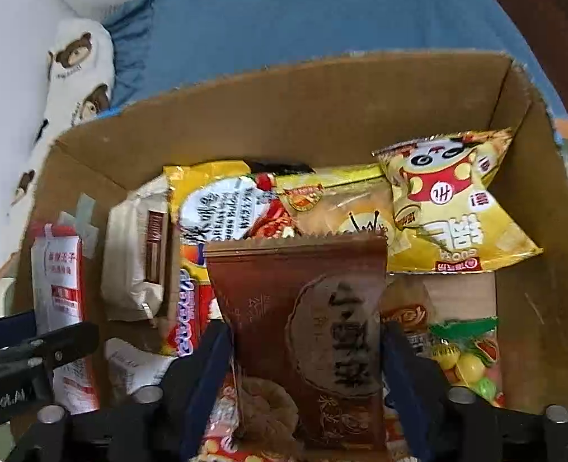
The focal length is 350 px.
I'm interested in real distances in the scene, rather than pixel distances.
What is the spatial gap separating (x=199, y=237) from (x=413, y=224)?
0.143m

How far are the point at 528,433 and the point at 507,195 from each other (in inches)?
6.45

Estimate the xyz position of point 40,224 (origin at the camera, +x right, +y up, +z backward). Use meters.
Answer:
(-0.196, 0.006, -0.227)

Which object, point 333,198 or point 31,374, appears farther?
point 333,198

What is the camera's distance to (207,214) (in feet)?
0.827

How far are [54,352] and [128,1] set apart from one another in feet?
5.354

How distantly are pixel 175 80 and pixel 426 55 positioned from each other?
3.079ft

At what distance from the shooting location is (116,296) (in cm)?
25.0

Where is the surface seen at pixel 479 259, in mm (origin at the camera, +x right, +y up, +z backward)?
(98, -14, -153)

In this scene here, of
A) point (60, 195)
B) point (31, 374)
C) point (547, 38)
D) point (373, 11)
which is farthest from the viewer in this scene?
point (547, 38)

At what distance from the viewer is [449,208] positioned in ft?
0.510

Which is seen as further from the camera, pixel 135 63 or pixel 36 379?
pixel 135 63

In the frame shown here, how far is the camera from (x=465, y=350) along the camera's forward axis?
0.540 feet

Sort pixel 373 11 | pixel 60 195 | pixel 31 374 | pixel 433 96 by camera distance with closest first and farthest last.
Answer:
1. pixel 31 374
2. pixel 433 96
3. pixel 60 195
4. pixel 373 11

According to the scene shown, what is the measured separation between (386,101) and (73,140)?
0.234m

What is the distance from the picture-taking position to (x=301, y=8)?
2.711 ft

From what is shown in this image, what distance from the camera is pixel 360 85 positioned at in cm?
17.9

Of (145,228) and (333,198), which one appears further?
(145,228)

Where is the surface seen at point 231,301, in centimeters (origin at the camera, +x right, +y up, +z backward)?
(-1.7, -2.3, -11.3)

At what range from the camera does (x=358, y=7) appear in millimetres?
752

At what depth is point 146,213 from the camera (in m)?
0.265

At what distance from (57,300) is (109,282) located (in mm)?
79

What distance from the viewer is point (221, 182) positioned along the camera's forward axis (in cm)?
26.4
